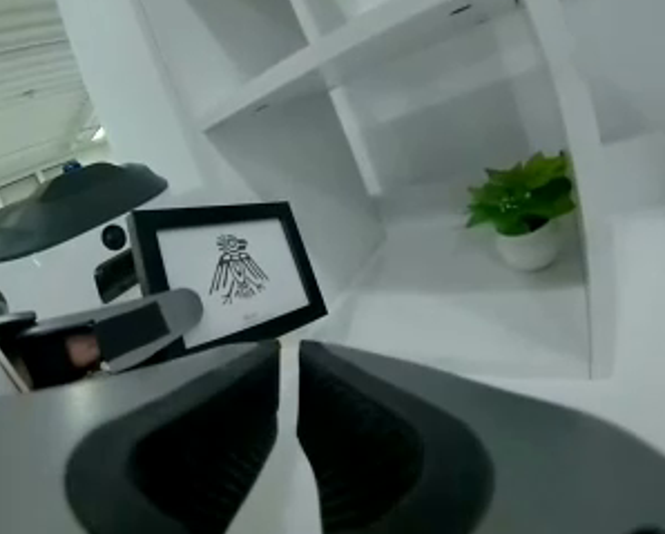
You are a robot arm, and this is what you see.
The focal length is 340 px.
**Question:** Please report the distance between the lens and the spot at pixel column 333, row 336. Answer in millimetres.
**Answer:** Roughly 365 millimetres.

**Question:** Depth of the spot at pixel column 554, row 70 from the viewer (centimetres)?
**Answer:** Roughly 12.7 centimetres.

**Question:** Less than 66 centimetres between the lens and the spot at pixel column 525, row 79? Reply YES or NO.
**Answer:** YES.

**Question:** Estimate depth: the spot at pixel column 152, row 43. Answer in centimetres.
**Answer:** Roughly 23.3 centimetres.

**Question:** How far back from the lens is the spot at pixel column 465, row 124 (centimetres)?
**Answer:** Roughly 44.9 centimetres.

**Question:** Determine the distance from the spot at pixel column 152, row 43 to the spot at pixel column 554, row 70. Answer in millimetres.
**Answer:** Roughly 313 millimetres.

